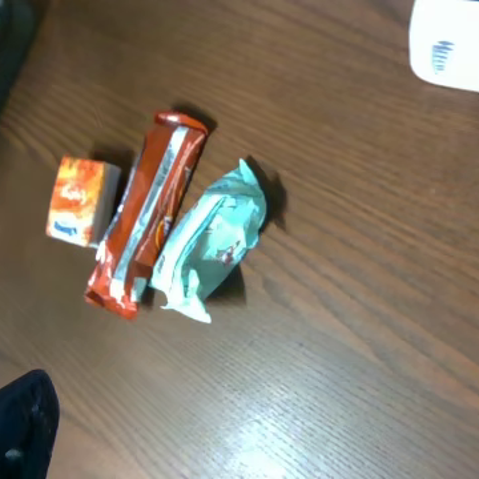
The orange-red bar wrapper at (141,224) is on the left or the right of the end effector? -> left
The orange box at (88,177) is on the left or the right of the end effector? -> left
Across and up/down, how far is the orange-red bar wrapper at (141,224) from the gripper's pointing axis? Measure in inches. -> left: 3.8 in, down: 2.4 in
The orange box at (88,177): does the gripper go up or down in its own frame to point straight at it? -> down
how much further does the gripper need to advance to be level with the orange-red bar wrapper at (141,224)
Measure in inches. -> 9.6 in
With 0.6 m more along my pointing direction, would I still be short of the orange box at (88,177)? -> no
